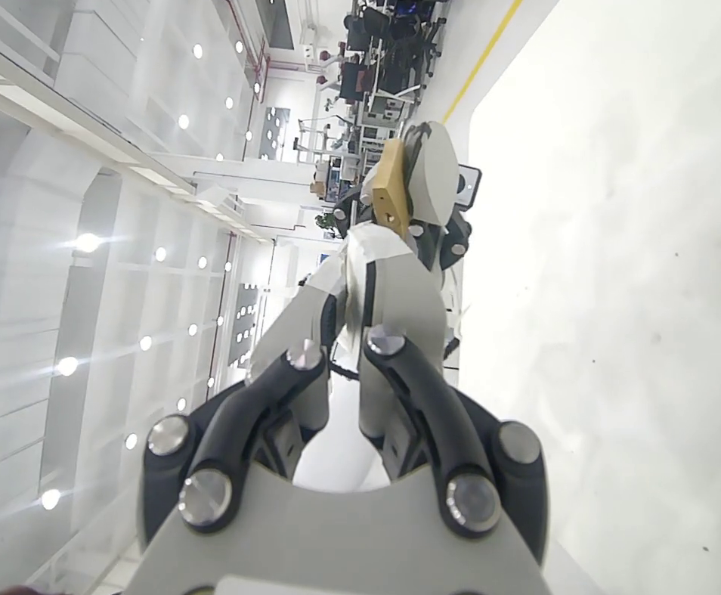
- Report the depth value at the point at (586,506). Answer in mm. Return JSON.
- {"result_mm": 345}
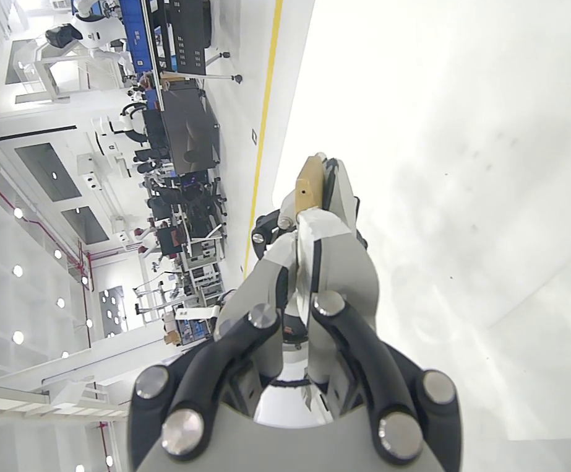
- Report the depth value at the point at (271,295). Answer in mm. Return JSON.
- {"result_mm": 97}
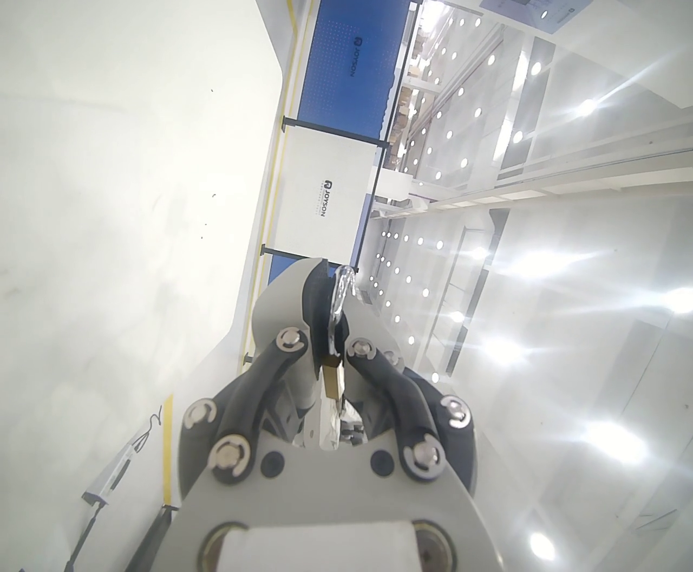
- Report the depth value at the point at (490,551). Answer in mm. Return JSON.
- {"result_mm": 47}
